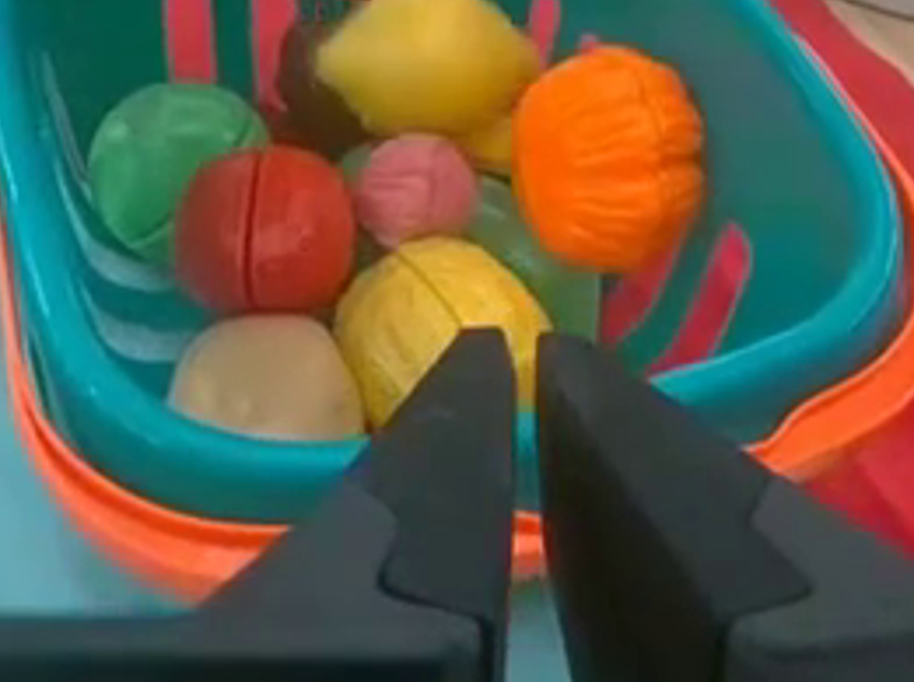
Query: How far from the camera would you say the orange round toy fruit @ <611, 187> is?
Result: Approximately 10.2 inches.
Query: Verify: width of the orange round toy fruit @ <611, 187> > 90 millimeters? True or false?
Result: False.
